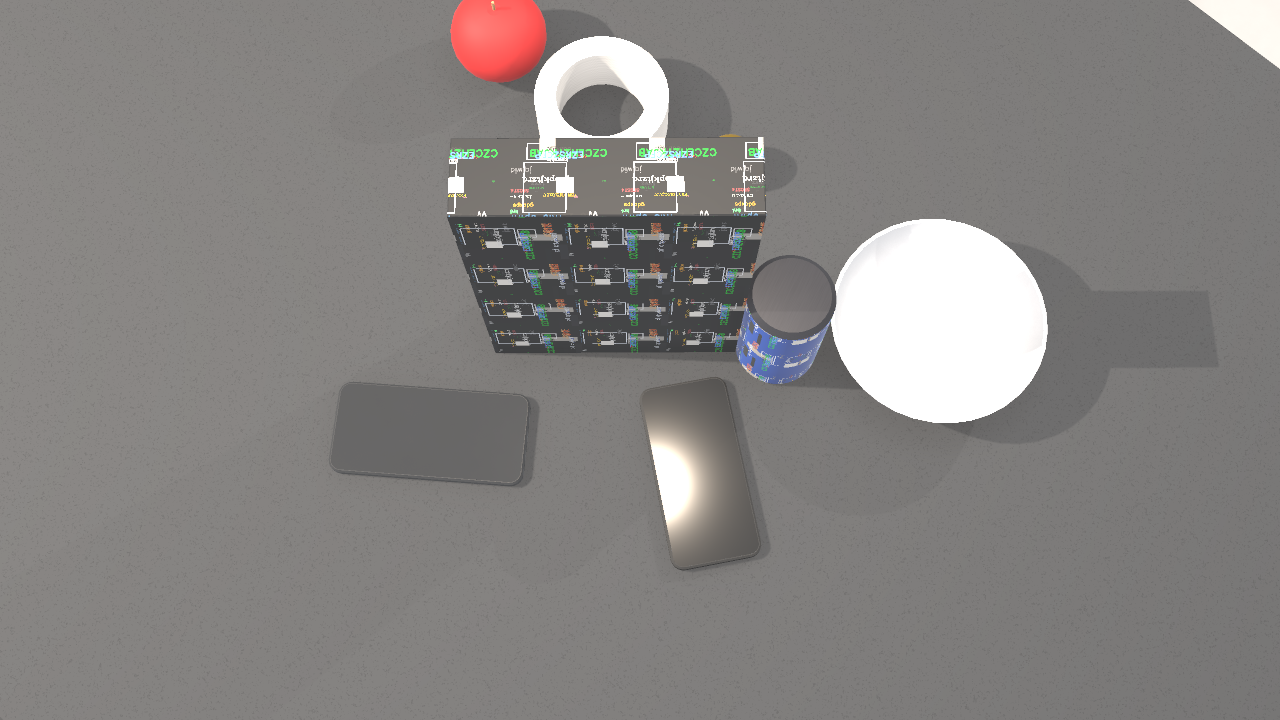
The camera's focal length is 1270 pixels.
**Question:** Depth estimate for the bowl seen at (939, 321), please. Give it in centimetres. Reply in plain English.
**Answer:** Looks like 104 centimeters.

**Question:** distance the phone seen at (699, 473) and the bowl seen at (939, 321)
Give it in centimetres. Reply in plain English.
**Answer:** roughly 24 centimeters

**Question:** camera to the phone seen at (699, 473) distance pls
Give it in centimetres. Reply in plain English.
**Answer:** Maybe 100 centimeters.

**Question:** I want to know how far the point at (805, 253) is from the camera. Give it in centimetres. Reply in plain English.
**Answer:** Roughly 107 centimeters from the viewpoint.

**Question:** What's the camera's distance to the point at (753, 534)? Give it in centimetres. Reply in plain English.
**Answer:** I'd say 99 centimeters.

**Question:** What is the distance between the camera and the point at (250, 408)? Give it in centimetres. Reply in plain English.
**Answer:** 103 centimeters or so.

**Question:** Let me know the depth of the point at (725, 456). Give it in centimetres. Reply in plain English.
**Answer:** The depth is 101 centimeters.

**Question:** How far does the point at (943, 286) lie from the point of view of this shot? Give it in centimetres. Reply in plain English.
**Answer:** Roughly 105 centimeters.

